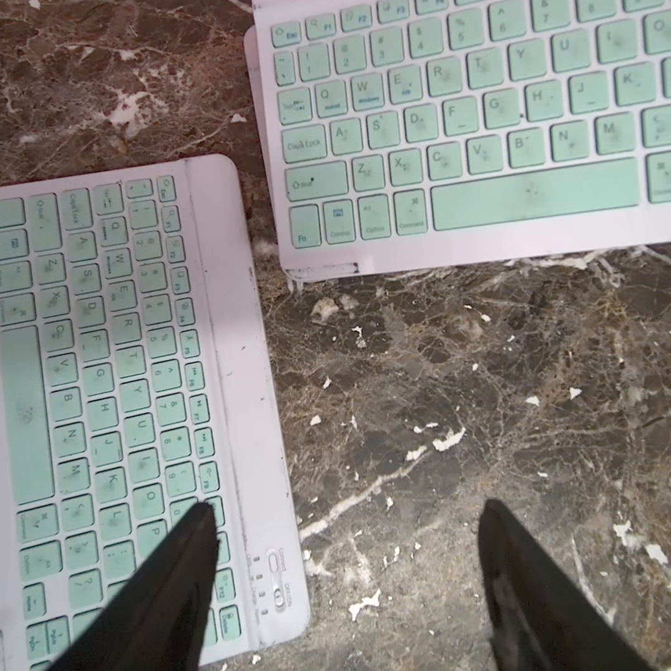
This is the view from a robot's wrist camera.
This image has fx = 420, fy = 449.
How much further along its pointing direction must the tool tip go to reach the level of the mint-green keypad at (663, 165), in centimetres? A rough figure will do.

11 centimetres

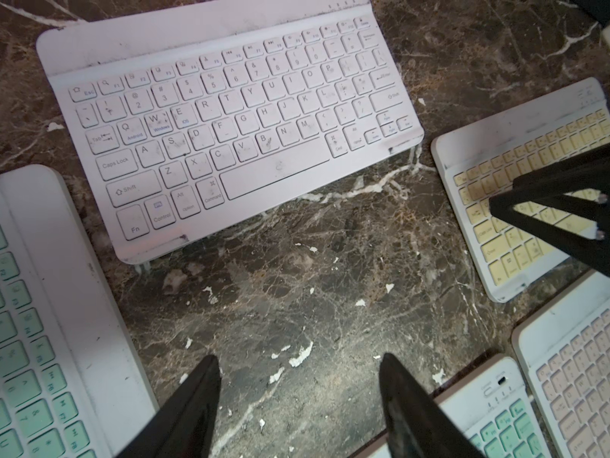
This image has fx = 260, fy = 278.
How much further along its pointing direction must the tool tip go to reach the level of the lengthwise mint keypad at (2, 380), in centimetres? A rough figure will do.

3 centimetres

